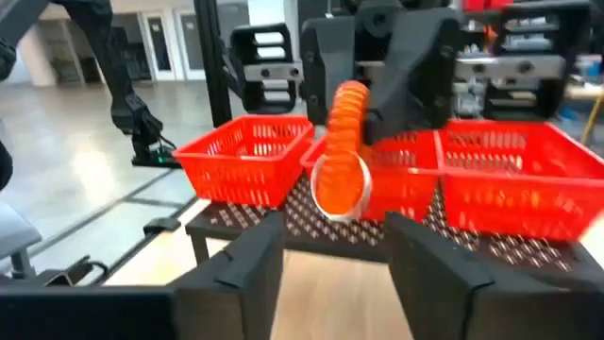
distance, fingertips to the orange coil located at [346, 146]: 29 millimeters
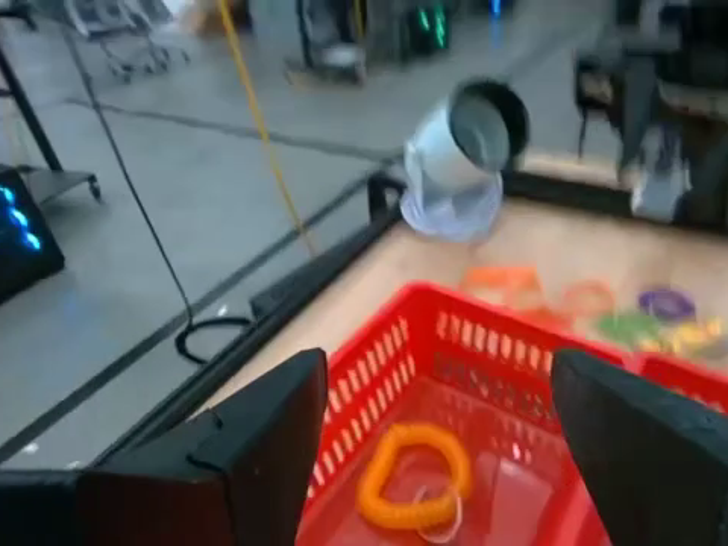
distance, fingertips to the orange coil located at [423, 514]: 132 millimeters
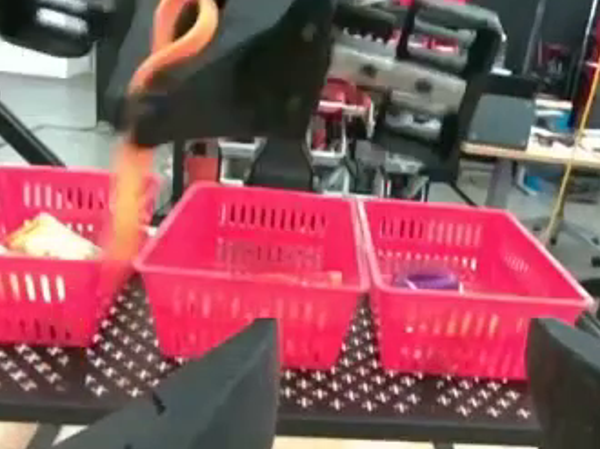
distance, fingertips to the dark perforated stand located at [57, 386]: 226 millimeters
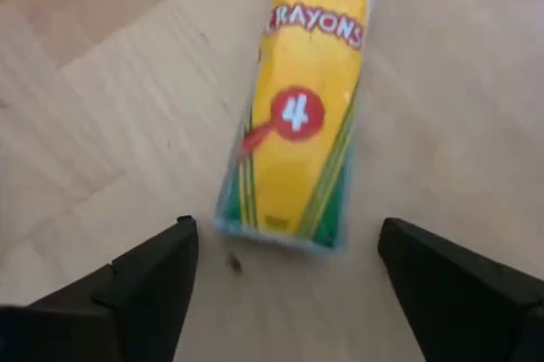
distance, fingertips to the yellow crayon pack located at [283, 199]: 17 millimeters
